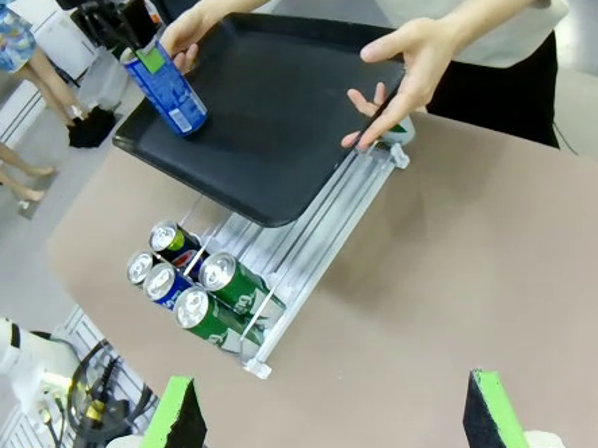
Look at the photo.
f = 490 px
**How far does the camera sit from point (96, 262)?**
Relative to the camera, point (96, 262) sits at a depth of 0.937 meters.

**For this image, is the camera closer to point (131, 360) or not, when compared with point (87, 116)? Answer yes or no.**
yes

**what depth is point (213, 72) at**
The range from the camera to point (213, 72) is 0.727 meters.

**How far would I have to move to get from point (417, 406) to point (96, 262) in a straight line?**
From point (417, 406) to point (96, 262) it is 0.694 meters.

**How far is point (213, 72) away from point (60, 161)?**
From point (213, 72) to point (60, 161) it is 3.055 meters.

